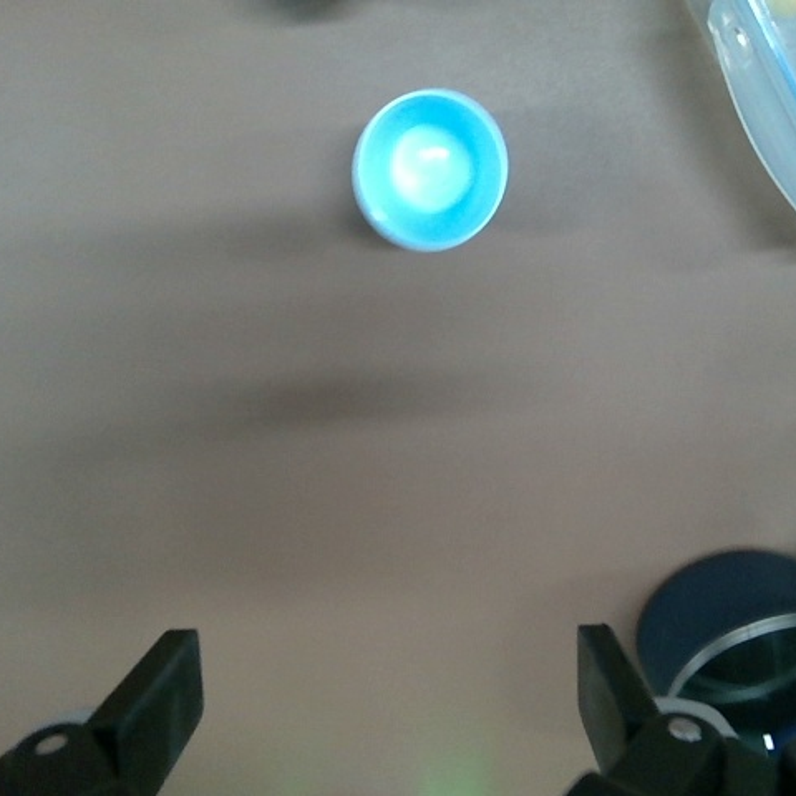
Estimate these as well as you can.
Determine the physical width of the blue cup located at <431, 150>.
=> 0.084 m
